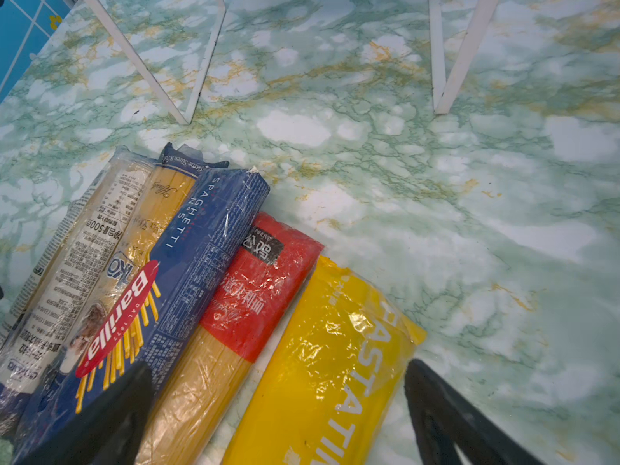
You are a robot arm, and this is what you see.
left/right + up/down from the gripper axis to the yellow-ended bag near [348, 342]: Right: 2 in, then down: 2 in
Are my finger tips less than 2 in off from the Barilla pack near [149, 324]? No
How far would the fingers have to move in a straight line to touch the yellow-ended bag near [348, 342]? About 4 in
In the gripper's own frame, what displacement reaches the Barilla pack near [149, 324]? Left: 3 in, then down: 2 in, then forward: 3 in
